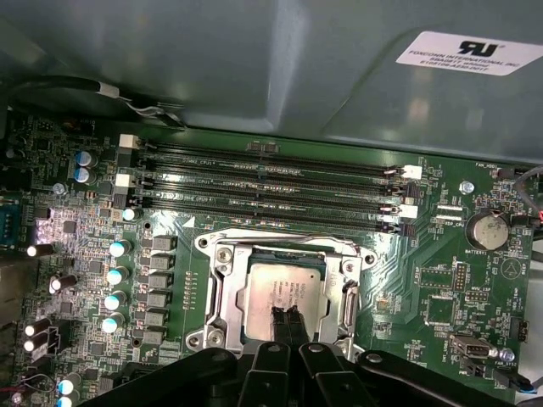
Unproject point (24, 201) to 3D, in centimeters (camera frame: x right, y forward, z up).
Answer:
(-13.9, 18.8, 0.5)

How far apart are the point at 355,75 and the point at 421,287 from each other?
0.143 m

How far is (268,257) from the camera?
18.8 centimetres

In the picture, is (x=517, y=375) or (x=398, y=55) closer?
(x=398, y=55)

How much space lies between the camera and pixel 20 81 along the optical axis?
12.8 centimetres

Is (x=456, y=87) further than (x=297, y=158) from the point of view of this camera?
No

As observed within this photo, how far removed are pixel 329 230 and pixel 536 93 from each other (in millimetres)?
112

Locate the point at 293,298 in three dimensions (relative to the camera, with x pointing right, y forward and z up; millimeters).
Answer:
(13, 185, -49)

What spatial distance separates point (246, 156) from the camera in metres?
0.190

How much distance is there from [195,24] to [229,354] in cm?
9.9

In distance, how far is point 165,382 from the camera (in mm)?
90

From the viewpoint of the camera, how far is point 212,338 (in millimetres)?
185

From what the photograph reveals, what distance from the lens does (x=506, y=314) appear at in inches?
7.78

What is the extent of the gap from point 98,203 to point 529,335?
27.8 cm

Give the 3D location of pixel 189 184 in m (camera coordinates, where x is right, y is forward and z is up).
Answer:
(-0.045, 0.188, 0.014)

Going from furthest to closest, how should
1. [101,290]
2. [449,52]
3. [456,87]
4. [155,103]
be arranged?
[101,290] → [155,103] → [456,87] → [449,52]

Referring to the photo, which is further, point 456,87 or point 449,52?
point 456,87

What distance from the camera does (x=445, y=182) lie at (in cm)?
19.5

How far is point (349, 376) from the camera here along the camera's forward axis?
0.300 ft

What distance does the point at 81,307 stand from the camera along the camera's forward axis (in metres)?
0.190

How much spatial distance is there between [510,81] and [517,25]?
0.102ft

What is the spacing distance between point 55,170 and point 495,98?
211 mm

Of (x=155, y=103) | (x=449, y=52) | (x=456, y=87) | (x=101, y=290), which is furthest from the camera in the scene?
(x=101, y=290)
